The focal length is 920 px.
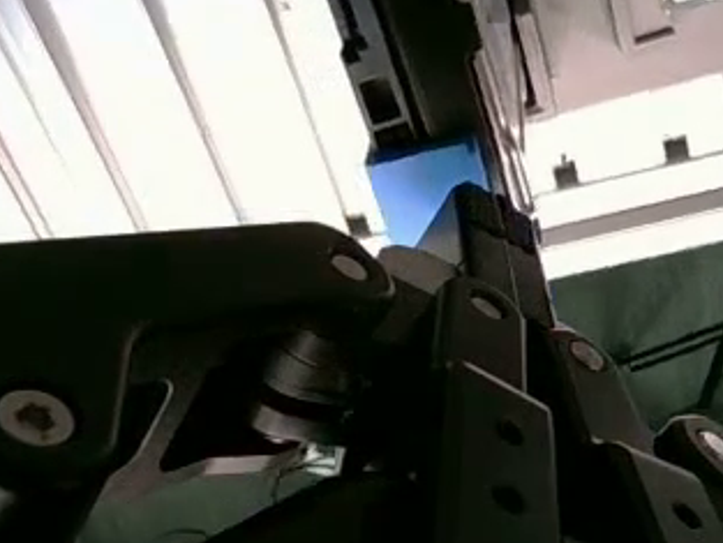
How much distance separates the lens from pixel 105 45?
325 mm

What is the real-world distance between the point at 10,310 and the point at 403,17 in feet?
0.30

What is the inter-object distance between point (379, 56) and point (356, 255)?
52mm

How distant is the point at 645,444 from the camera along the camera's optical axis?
4.41 inches

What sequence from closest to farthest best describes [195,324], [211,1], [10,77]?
[195,324] < [211,1] < [10,77]

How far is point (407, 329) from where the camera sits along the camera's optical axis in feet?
0.38

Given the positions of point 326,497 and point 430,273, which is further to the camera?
point 430,273

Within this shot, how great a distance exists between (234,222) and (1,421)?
286 millimetres

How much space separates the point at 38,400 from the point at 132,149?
280 mm

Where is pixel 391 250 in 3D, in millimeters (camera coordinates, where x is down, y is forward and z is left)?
(-3, 138, -5)

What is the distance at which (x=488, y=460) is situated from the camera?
8.7 centimetres

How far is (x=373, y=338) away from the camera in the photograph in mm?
112

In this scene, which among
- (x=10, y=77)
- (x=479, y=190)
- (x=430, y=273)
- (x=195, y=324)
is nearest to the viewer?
(x=195, y=324)

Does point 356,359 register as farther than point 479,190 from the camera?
No

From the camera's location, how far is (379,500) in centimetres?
8.8

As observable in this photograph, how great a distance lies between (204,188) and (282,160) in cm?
3.3

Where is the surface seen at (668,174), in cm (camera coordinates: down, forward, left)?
(-3.5, 32.7, -11.2)

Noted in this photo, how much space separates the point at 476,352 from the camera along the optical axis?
0.359 ft

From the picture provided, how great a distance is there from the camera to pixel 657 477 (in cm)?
9.7

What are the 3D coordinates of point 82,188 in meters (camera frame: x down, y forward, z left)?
(-0.031, 0.354, 0.105)

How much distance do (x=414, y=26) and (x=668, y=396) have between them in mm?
1329

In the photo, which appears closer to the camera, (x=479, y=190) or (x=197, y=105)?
(x=479, y=190)

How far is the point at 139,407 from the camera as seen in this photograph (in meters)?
0.10
